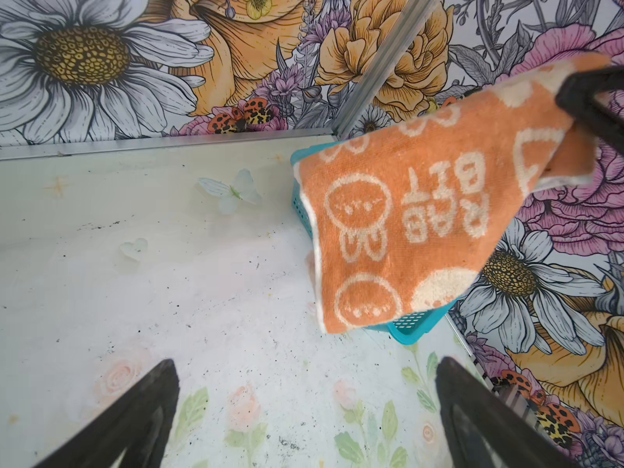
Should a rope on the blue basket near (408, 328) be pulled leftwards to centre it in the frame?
yes
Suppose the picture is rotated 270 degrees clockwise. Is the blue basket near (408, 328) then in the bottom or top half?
top
